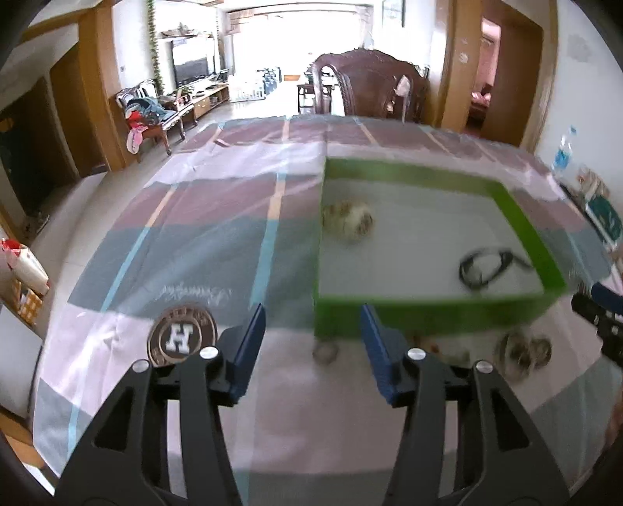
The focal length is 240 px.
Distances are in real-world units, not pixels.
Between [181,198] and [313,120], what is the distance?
0.430 meters

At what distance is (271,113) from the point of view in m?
3.147

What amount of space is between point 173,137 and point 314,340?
3563 mm

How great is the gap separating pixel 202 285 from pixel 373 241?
8.05 inches

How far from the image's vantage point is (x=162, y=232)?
0.987ft

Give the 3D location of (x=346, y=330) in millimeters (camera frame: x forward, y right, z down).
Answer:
(186, 28, 68)

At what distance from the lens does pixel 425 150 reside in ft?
1.609

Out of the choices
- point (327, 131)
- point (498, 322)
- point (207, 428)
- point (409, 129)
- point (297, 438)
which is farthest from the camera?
point (409, 129)

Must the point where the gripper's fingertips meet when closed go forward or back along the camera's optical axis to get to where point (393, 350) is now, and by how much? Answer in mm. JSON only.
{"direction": "back", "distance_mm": 51}

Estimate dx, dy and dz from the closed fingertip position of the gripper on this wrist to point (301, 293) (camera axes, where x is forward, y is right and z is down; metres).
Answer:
(0.107, -0.010, 0.012)

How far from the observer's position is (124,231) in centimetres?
30.6

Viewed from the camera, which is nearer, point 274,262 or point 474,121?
point 274,262

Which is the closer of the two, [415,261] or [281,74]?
[415,261]

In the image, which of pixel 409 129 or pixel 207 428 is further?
pixel 409 129

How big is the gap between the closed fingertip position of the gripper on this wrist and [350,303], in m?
0.033

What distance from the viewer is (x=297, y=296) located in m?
0.235

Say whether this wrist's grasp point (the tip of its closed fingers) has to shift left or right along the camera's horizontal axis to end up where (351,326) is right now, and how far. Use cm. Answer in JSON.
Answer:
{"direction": "right", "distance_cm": 3.1}

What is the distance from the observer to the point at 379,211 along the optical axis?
32.1cm

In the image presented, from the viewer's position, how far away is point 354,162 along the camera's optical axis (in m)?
0.289

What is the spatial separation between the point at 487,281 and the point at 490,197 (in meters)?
0.156

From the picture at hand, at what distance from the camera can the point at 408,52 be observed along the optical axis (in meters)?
2.149

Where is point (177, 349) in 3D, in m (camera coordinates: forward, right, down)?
(0.190, -0.129, 0.099)

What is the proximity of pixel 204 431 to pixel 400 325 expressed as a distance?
0.166 m

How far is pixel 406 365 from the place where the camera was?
71 mm

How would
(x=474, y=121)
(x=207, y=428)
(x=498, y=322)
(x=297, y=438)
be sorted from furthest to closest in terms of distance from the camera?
(x=474, y=121)
(x=498, y=322)
(x=297, y=438)
(x=207, y=428)

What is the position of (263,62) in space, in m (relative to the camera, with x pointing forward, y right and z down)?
(4.071, -1.085, -4.092)

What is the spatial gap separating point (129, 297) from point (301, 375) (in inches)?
8.73
